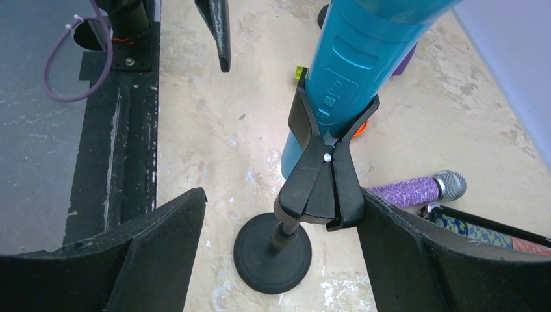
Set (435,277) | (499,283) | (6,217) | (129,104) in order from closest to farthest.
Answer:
1. (499,283)
2. (435,277)
3. (6,217)
4. (129,104)

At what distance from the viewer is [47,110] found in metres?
0.443

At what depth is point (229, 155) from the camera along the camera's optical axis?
458mm

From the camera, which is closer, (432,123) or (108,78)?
(108,78)

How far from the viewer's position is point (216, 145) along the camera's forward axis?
46.3 centimetres

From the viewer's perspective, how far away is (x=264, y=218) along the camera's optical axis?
16.25 inches

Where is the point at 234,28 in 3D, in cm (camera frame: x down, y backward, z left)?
(-27.4, -58.6, 9.6)

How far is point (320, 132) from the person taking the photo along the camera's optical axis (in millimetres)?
153

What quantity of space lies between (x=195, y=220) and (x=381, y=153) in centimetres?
42.6

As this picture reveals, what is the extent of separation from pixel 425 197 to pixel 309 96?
1.206ft

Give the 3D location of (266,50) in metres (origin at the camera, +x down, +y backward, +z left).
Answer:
(-0.222, -0.570, 0.028)

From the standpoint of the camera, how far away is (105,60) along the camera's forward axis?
49.9cm

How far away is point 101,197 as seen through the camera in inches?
15.58

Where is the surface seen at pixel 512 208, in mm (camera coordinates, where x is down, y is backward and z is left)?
(84, -483, -402)

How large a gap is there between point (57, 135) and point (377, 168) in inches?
20.19

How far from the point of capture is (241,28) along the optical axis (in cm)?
58.8

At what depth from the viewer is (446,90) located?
0.585 meters

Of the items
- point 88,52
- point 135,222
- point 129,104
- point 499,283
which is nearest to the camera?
point 499,283

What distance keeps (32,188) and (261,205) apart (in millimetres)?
321

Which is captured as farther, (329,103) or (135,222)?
(329,103)

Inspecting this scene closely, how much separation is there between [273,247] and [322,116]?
0.286m

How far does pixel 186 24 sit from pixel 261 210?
0.417m

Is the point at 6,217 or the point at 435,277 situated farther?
the point at 6,217
